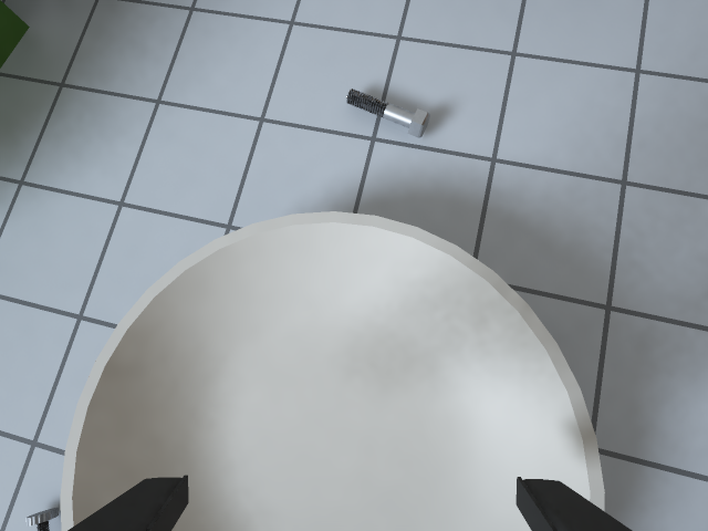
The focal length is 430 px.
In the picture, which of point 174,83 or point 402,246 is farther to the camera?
point 174,83

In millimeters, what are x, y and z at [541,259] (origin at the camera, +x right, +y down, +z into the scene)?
(55, -2, 126)

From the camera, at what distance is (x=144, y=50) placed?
15.5cm

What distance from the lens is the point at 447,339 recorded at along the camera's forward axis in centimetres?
11.5

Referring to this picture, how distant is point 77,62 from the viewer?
6.15 inches

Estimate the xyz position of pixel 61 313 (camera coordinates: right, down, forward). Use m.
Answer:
(-0.092, 0.015, 0.136)

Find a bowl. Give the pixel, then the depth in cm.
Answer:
[331,387], 11.9 cm

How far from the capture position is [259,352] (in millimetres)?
123

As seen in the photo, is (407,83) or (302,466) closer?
(302,466)

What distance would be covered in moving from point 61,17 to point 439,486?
0.677ft

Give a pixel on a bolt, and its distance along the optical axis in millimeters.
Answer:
(391,112), 134 millimeters

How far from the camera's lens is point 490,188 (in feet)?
0.432

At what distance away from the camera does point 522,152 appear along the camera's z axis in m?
0.133

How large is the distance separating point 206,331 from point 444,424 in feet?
0.229

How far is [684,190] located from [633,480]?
8.3 centimetres

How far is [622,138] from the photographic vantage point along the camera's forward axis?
0.131 m

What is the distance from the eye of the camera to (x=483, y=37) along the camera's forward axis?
14.3 centimetres

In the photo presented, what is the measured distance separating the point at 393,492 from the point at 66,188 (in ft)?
0.463
